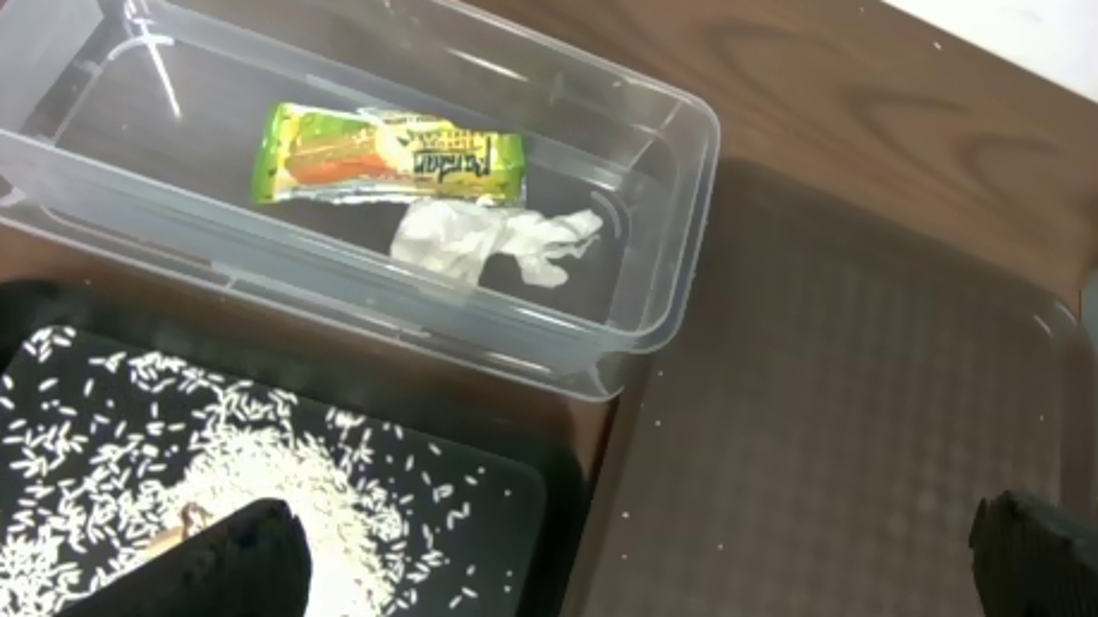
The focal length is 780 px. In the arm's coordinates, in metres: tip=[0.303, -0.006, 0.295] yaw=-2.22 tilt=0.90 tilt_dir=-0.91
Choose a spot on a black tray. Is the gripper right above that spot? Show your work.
Black tray: at (10, 309)
Going straight down, the gripper lands at: (427, 572)
Error right in the image: about -0.195 m
Error up in the image: about 0.105 m
Image right, in the arm's axes = (cos(yaw), sin(yaw)) = (cos(-2.22), sin(-2.22)) = (-0.605, -0.797)
Image up, in the arm's axes = (-sin(yaw), cos(yaw)) = (0.797, -0.605)
Move = error right * image right + error up * image up = -0.195 * (-0.605, -0.797) + 0.105 * (0.797, -0.605) = (0.202, 0.092) m
Target = tip + move = (0.303, -0.006) + (0.202, 0.092) = (0.505, 0.086) m
Distance to move = sqrt(0.202^2 + 0.092^2) = 0.222 m
Lined up (within 0.02 m)? 0.222 >= 0.02, so no
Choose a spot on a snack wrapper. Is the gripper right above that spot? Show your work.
Snack wrapper: at (371, 154)
Going straight down, the gripper lands at: (427, 572)
Error right in the image: about -0.053 m
Error up in the image: about 0.204 m
Image right, in the arm's axes = (cos(yaw), sin(yaw)) = (cos(-2.22), sin(-2.22)) = (-0.605, -0.797)
Image up, in the arm's axes = (-sin(yaw), cos(yaw)) = (0.797, -0.605)
Move = error right * image right + error up * image up = -0.053 * (-0.605, -0.797) + 0.204 * (0.797, -0.605) = (0.195, -0.081) m
Target = tip + move = (0.303, -0.006) + (0.195, -0.081) = (0.498, -0.087) m
Distance to move = sqrt(0.195^2 + (-0.081)^2) = 0.211 m
Lined up (within 0.02 m)? 0.211 >= 0.02, so no
